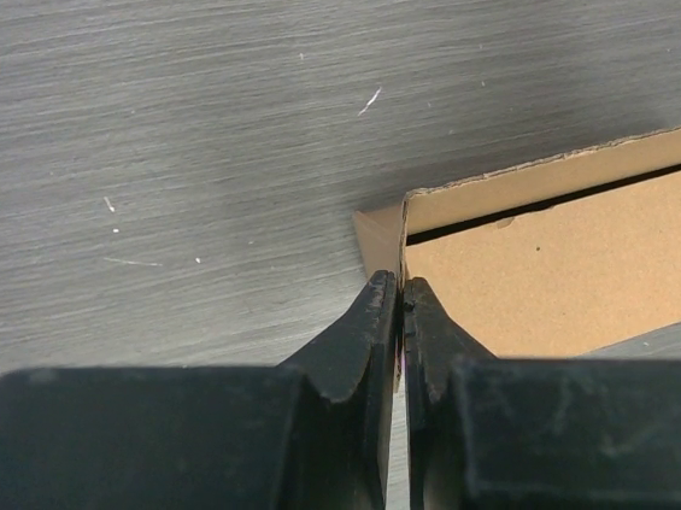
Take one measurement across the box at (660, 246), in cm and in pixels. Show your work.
Real span ≈ 7.2 cm
Edge pixels: (633, 138), (679, 321)
Span in pixels = √((679 − 633)² + (321 − 138)²) = 189 px
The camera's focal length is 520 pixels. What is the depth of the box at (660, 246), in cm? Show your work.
Distance = focal length × real span / span in pixels = 520 × 7.2 / 189 = 19.8 cm
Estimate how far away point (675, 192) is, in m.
0.197
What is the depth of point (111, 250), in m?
0.342
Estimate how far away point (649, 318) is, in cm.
19.6
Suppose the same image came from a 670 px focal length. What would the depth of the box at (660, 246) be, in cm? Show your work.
Distance = focal length × real span / span in pixels = 670 × 7.2 / 189 = 25.5 cm
